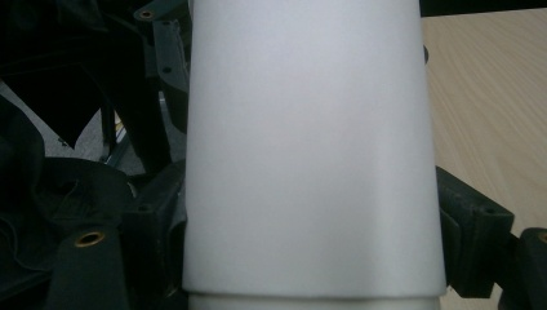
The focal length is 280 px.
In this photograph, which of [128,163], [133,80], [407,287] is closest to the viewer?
[407,287]

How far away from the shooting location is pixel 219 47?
2.78 inches

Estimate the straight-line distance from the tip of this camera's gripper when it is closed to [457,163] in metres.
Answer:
0.193

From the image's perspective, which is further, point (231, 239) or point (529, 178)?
point (529, 178)

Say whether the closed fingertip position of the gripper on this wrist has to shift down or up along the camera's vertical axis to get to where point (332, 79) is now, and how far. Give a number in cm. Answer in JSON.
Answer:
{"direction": "up", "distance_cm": 2.4}

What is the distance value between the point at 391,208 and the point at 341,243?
0.014 metres

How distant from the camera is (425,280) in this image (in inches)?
2.49

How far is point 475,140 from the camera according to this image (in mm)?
252

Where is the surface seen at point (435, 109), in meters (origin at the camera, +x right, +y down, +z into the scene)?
(0.165, -0.046, 0.283)

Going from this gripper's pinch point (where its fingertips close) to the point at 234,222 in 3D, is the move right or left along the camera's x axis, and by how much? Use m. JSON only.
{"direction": "left", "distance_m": 0.018}

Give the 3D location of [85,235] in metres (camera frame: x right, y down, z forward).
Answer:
(-0.043, 0.019, 0.065)

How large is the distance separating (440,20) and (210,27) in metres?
0.449

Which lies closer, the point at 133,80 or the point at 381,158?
the point at 381,158

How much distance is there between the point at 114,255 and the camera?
0.058m

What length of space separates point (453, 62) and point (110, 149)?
121.8cm

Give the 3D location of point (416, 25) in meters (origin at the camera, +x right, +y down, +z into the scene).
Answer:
(0.039, -0.035, 0.076)

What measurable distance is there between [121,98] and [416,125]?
1.424ft

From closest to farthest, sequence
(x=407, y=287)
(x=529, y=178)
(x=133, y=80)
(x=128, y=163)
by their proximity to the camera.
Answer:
(x=407, y=287)
(x=529, y=178)
(x=133, y=80)
(x=128, y=163)

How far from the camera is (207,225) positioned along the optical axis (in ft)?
0.219

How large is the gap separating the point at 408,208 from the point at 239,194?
39mm

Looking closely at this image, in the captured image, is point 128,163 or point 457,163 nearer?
point 457,163

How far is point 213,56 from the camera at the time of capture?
0.071 meters

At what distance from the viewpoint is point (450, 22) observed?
1.293 feet

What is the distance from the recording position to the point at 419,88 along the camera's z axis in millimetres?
72

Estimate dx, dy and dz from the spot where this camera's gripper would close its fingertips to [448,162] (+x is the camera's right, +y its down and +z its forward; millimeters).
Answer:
(141, 0, 126)

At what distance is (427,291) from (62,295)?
74mm

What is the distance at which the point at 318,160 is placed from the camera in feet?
0.207
